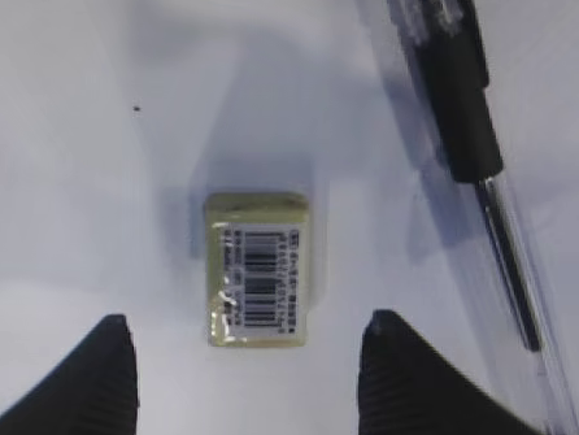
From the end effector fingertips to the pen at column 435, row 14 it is 6.9cm.
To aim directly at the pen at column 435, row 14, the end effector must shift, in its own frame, up.
